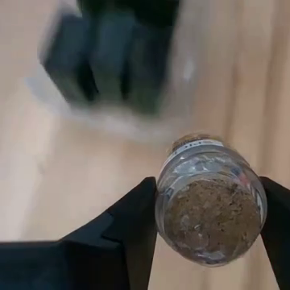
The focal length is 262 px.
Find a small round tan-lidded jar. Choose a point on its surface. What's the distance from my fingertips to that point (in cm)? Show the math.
Where the fingertips would meet: pixel (205, 193), depth ≈ 11.0 cm
Small round tan-lidded jar: pixel (211, 213), depth ≈ 8.2 cm
Forward = object depth - fingertip depth = 8.2 - 11.0 = -2.8 cm
Right of the fingertips ≈ 0.0 cm
Down from the fingertips ≈ 0.2 cm
Distance = sqrt(forward^2 + right^2 + down^2) = sqrt((-2.8)^2 + 0.0^2 + 0.2^2) = 2.8 cm
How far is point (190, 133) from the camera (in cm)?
30.7
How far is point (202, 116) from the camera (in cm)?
31.5
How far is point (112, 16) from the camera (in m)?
0.23
